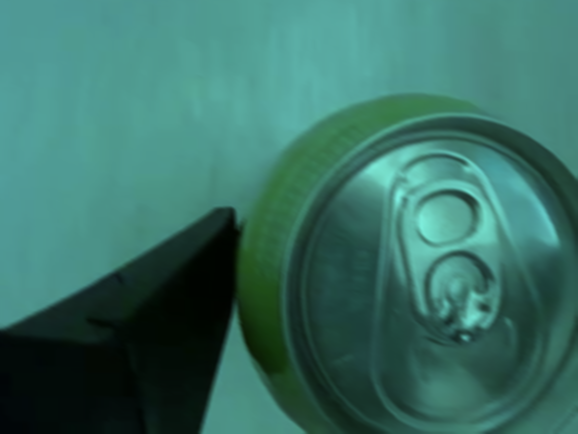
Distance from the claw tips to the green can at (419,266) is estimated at 3 cm.
